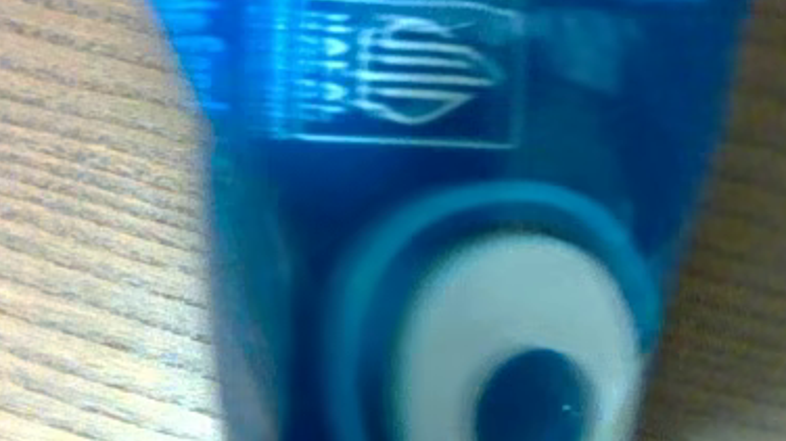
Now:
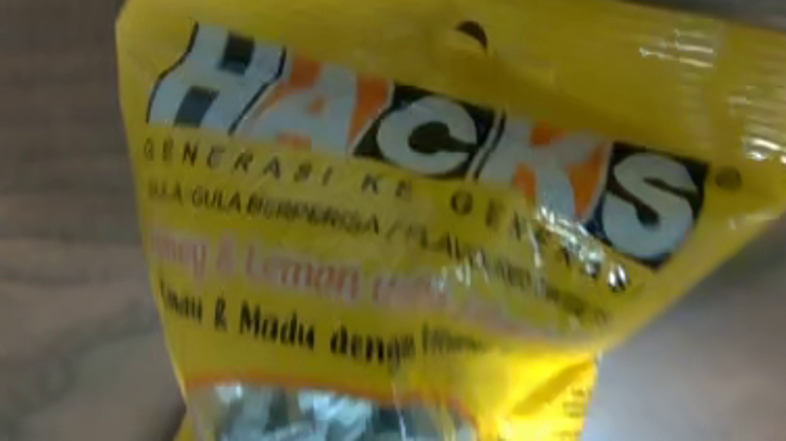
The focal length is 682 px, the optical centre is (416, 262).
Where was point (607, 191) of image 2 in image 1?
out of view
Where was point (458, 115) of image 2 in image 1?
out of view
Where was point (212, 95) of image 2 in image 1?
out of view
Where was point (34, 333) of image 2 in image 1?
out of view
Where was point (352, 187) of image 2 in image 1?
out of view
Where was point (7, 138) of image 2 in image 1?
out of view
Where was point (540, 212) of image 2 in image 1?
out of view
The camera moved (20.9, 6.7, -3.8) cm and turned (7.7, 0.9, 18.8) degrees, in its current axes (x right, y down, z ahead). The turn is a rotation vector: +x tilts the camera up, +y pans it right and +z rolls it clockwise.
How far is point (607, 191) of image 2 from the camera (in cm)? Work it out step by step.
Same point in image 1: out of view, so can't triangulate
Estimated depth ≈ 9.8 cm
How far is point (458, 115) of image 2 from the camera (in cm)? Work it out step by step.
Same point in image 1: out of view, so can't triangulate
Estimated depth ≈ 9.9 cm
